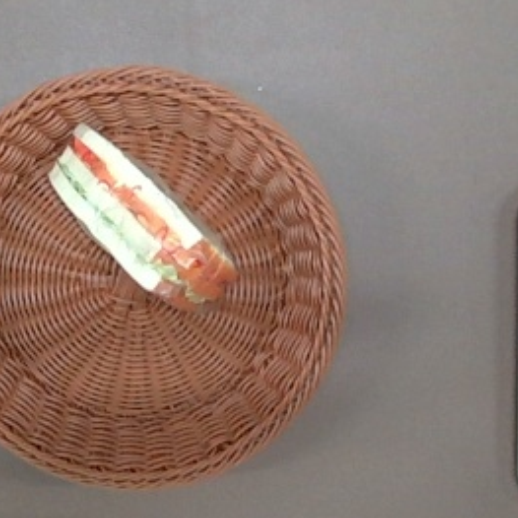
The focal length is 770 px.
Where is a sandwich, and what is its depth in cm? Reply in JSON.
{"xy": [140, 215], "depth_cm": 46.1}
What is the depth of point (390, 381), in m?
0.596
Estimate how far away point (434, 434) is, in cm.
60.6
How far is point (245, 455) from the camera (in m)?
0.546
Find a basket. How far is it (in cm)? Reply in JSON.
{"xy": [58, 371], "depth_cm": 57.8}
